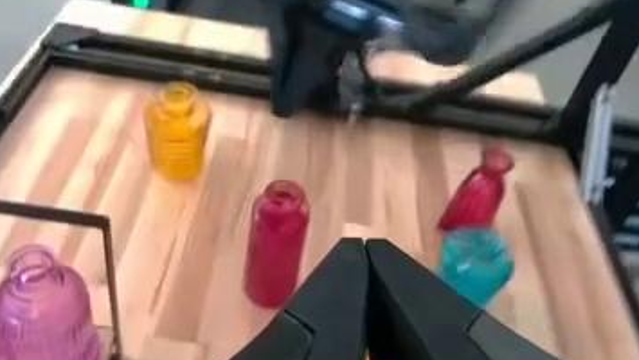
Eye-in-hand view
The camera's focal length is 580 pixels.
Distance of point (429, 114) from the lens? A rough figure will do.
82 cm
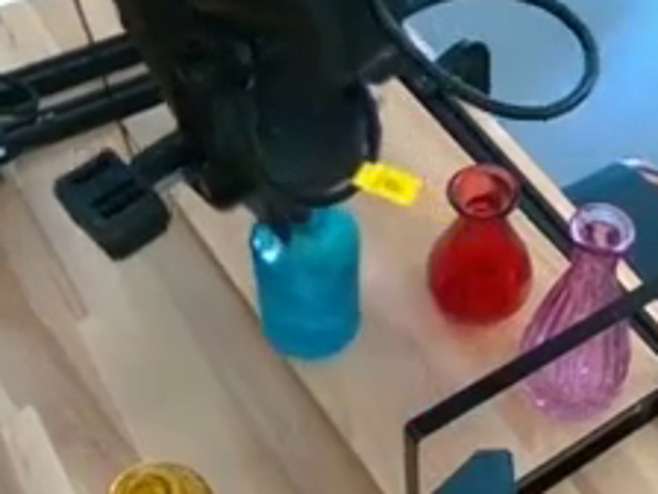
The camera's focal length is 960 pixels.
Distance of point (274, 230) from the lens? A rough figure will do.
53 cm
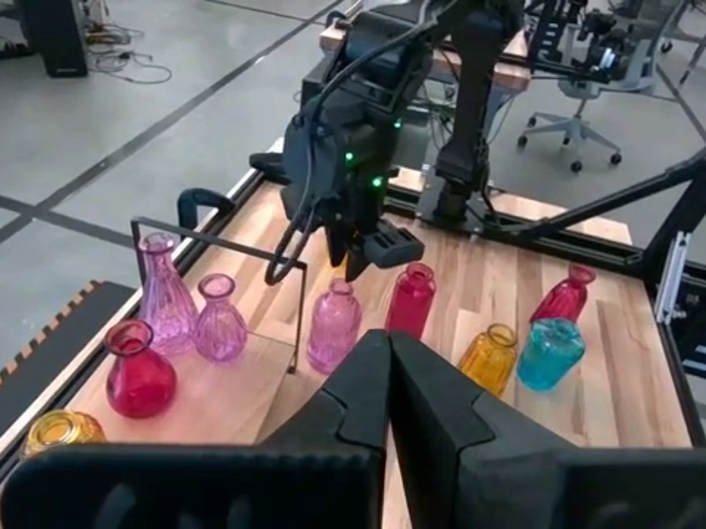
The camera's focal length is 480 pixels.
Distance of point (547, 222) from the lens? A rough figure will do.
86 cm
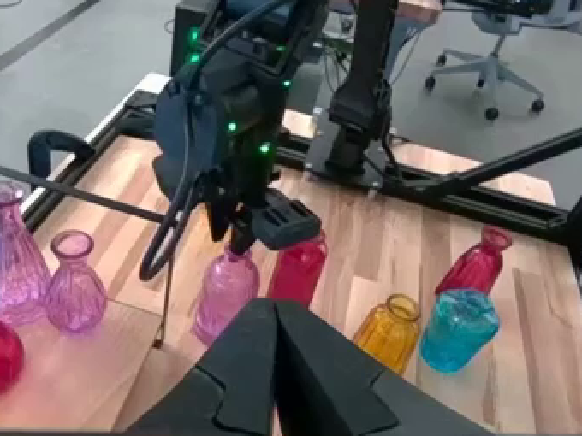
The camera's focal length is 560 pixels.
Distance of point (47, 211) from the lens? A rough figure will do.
70 cm
